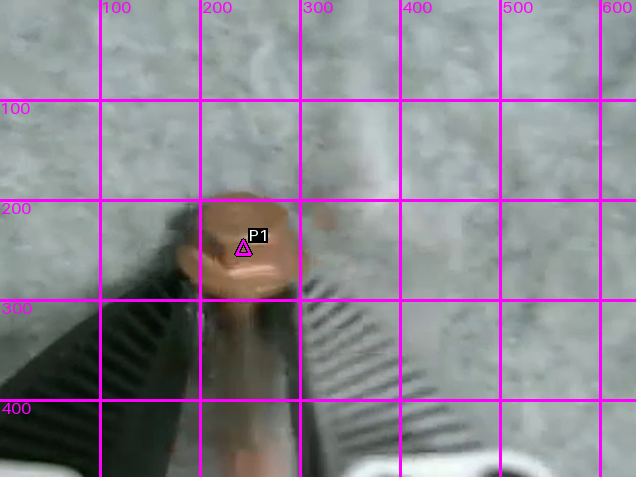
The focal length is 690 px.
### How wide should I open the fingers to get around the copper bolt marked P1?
Somewhere near 1.9cm.

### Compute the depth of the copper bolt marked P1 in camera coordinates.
Roughly 11.0cm.

